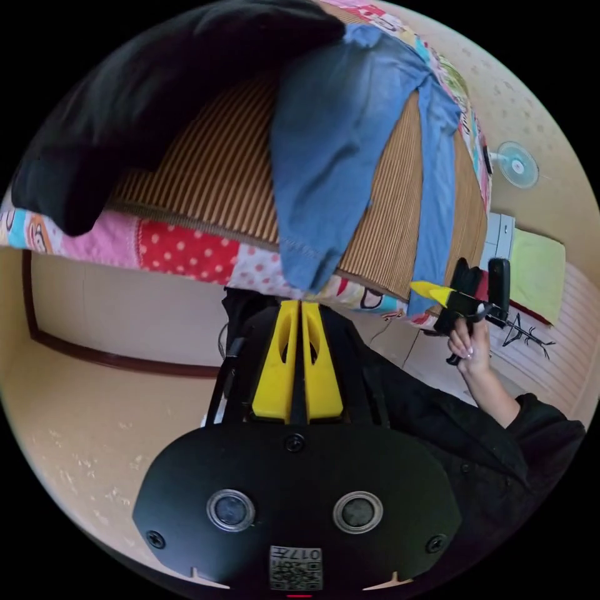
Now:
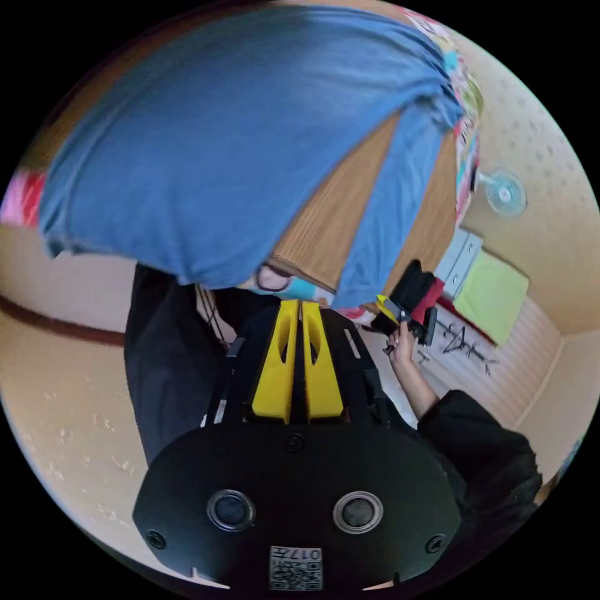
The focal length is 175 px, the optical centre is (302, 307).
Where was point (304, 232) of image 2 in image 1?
[384, 259]
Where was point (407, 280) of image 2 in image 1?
[459, 280]
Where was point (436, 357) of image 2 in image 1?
[497, 352]
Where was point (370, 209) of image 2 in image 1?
[422, 228]
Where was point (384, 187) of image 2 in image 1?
[427, 207]
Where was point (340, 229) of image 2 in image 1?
[406, 250]
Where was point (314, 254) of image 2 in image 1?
[392, 274]
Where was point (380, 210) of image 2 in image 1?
[428, 226]
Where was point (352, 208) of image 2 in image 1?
[410, 231]
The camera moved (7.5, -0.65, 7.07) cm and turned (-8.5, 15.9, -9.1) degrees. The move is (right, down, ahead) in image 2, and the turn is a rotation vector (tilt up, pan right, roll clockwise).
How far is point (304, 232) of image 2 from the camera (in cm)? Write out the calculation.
Same point in image 1: (384, 259)
Lens distortion: too large to triangulate
Depth by eye: about 22.9 cm
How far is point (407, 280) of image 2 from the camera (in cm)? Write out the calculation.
Same point in image 1: (459, 280)
Lens distortion: too large to triangulate
Depth by eye: about 62.8 cm
